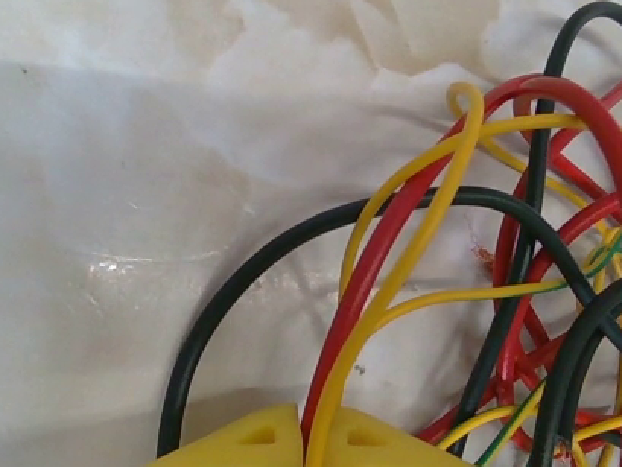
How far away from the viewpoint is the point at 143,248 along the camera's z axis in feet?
0.29

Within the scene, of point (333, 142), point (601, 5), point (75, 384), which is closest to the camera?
point (75, 384)

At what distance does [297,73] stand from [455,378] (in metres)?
0.07

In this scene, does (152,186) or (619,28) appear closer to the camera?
(152,186)

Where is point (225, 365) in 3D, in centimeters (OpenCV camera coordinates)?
(-1.4, 2.1, 9.6)

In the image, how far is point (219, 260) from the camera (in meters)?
0.10

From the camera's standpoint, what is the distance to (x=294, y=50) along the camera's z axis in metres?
0.10

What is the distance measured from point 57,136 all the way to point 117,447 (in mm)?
46

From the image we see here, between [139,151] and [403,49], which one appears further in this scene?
[403,49]

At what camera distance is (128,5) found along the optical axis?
0.294ft

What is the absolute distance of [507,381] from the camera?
0.12 meters

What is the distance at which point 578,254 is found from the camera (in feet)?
0.44

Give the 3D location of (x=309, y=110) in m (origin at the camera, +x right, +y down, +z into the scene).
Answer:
(0.000, -0.021, 0.104)

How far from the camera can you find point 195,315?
3.68 inches

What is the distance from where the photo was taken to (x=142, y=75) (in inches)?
3.56

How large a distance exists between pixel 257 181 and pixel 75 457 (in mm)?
49

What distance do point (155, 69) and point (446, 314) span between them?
0.07 m
